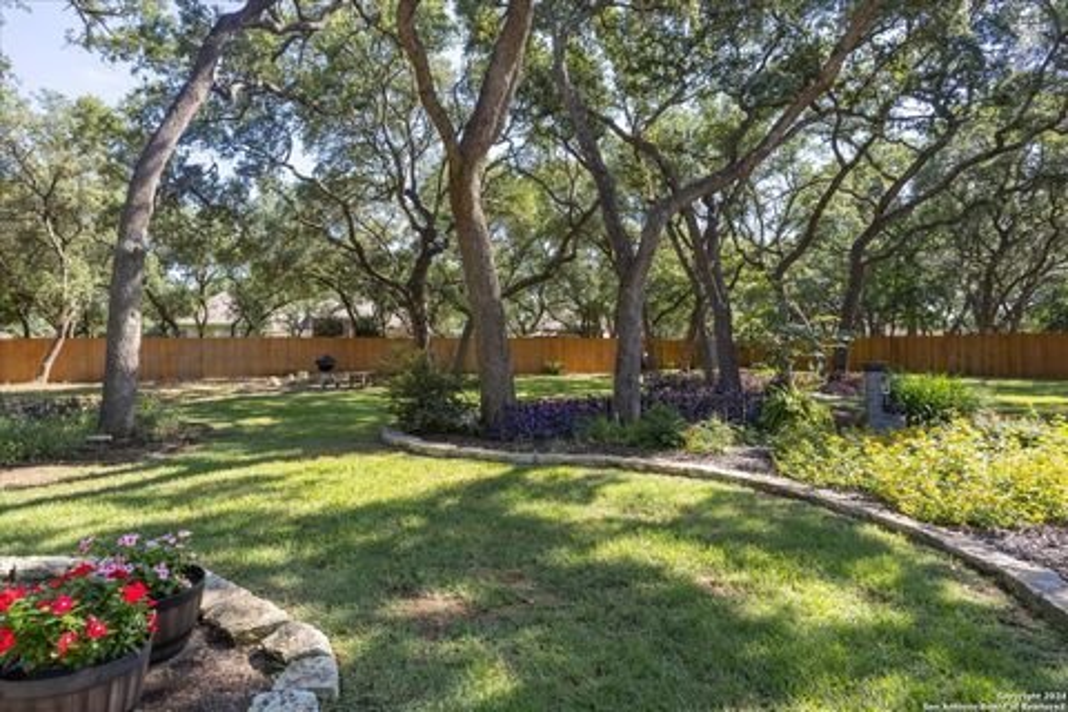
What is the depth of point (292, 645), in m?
2.52
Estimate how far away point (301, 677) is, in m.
2.29
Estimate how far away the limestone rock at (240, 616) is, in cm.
276.8
